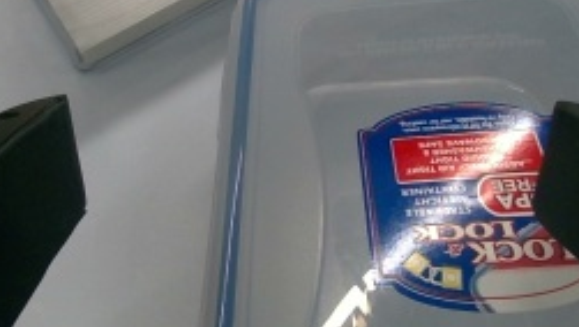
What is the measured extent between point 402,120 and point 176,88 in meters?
0.14

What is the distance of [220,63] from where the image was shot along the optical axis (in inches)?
9.71

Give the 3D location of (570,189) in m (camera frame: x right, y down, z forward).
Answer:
(0.042, 0.004, 0.077)

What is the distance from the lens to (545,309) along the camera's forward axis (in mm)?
104

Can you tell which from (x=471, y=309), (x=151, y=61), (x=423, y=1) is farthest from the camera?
(x=151, y=61)

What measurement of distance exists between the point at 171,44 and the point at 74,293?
0.13 metres

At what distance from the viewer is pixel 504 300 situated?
0.11m

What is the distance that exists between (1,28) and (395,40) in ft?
0.80

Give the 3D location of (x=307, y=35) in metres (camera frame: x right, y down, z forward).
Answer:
(0.006, -0.039, 0.151)

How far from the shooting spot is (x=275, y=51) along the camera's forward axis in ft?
0.49

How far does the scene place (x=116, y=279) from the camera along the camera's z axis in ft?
0.63

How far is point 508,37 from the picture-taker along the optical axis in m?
0.14

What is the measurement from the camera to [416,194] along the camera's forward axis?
0.12 metres

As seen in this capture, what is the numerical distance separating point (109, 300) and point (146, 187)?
4.8 cm

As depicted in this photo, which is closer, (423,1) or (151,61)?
(423,1)

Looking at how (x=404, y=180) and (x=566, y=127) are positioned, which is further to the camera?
(x=404, y=180)

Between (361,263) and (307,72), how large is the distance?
0.06 metres

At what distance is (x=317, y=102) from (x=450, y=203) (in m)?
0.04

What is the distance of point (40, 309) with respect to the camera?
0.19 metres

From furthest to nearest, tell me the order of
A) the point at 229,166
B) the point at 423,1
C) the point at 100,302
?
1. the point at 100,302
2. the point at 423,1
3. the point at 229,166

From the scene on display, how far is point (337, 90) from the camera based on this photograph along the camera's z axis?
13.9 centimetres

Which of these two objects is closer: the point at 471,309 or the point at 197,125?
the point at 471,309

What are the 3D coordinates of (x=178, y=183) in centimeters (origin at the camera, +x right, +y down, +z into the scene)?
(-4.7, 0.8, 21.1)
